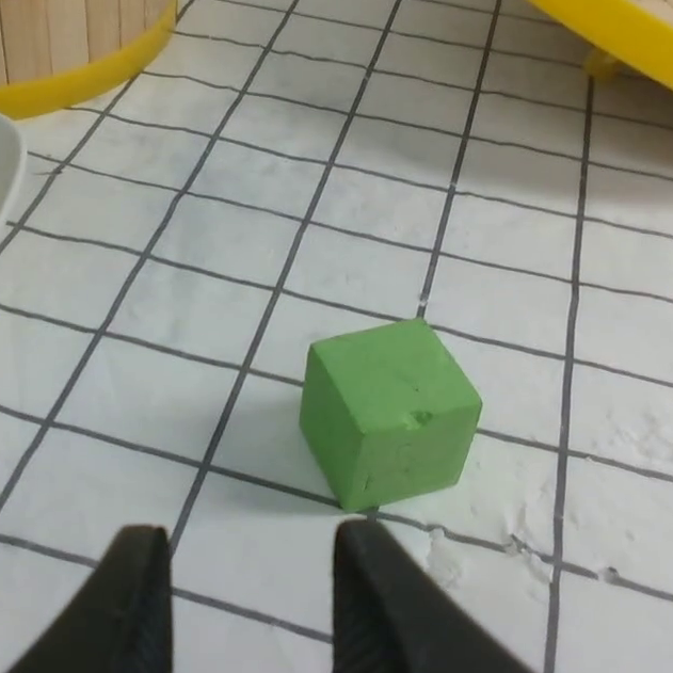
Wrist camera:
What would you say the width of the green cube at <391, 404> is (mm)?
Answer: Around 49mm
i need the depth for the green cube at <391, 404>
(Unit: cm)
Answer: Around 24.3cm
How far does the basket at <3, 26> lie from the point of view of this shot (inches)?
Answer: Around 14.4in
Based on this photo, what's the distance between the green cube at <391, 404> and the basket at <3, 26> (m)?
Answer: Around 0.220m
